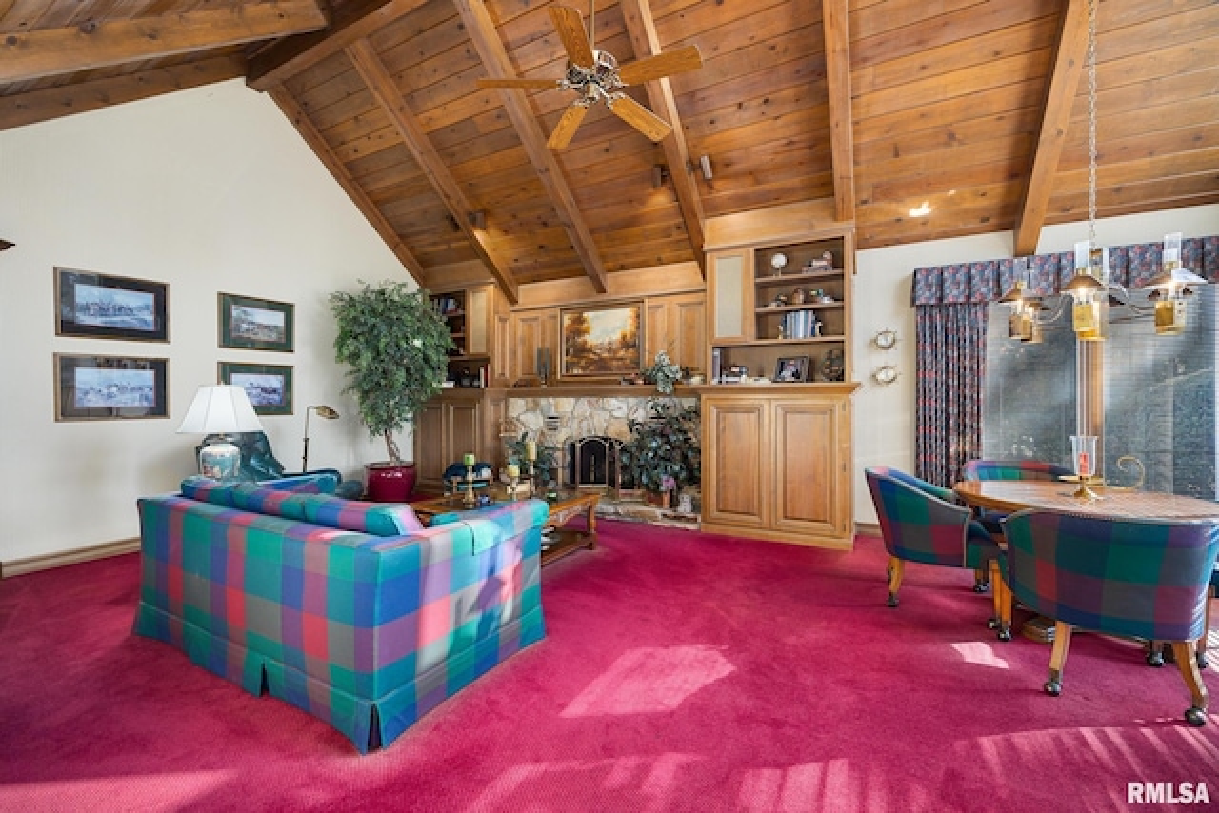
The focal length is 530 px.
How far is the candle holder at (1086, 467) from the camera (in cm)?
302.1
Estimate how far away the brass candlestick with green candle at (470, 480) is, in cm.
361.9
